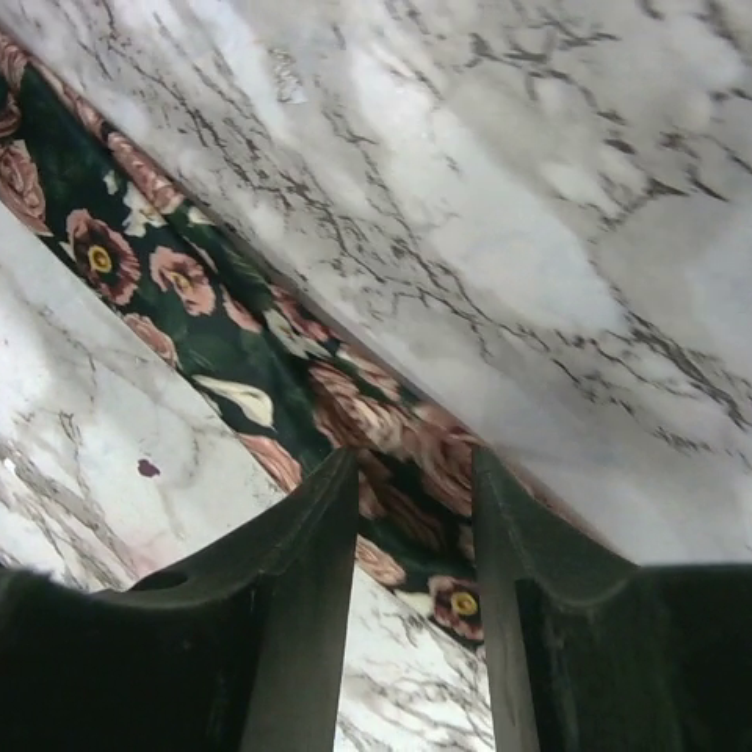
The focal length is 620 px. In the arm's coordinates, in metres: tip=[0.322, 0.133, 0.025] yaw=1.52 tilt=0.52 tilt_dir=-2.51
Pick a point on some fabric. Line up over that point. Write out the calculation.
Fabric: at (300, 395)
Spot straight below the gripper: (429, 436)
Offset right in the picture ≈ -0.034 m
Offset up in the picture ≈ 0.007 m
Picture right, in the arm's axes = (cos(yaw), sin(yaw)) = (cos(1.52), sin(1.52)) = (0.051, 0.999)
Picture up, in the arm's axes = (-sin(yaw), cos(yaw)) = (-0.999, 0.051)
Move = offset right × picture right + offset up × picture up = -0.034 × (0.051, 0.999) + 0.007 × (-0.999, 0.051) = (-0.009, -0.034) m
New position = tip + move = (0.322, 0.133) + (-0.009, -0.034) = (0.313, 0.099) m
Distance to move = √((-0.009)² + (-0.034)²) = 0.035 m
Lined up to begin with (within 0.02 m)? 0.035 ≥ 0.02, so no
